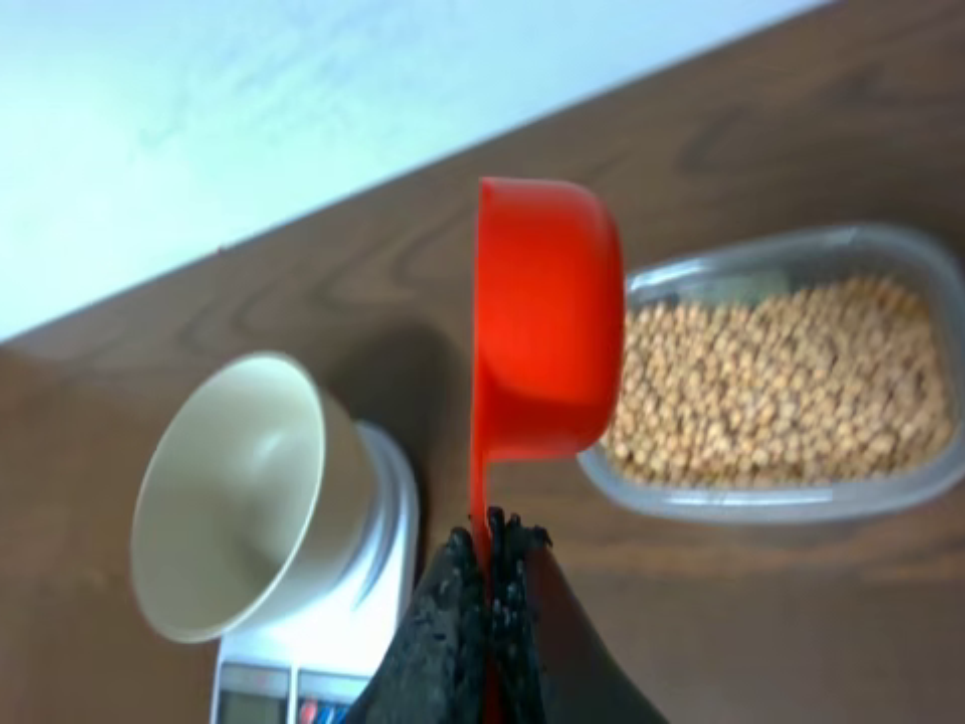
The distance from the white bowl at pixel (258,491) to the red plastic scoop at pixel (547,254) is 40.2 centimeters.
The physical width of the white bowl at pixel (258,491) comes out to 16.5 centimeters.
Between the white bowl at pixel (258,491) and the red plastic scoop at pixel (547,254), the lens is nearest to the red plastic scoop.
